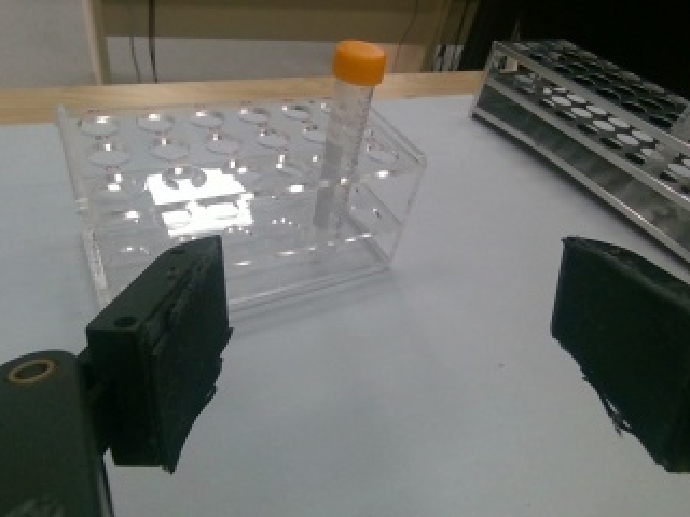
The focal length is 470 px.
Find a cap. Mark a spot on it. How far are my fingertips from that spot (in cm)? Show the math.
Where the fingertips would meet: pixel (384, 266), depth ≈ 11.2 cm
Cap: pixel (361, 59), depth ≈ 18.0 cm
Ahead = object depth - fingertip depth = 18.0 - 11.2 = 6.8 cm
Right of the fingertips ≈ -0.3 cm
Down from the fingertips ≈ -7.9 cm
Straight-line distance = √(ahead² + right² + down²) = √(6.8² + (-0.3)² + (-7.9)²) = 10.4 cm
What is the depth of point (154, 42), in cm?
135.1
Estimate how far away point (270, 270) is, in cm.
23.9
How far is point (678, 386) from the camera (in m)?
0.070
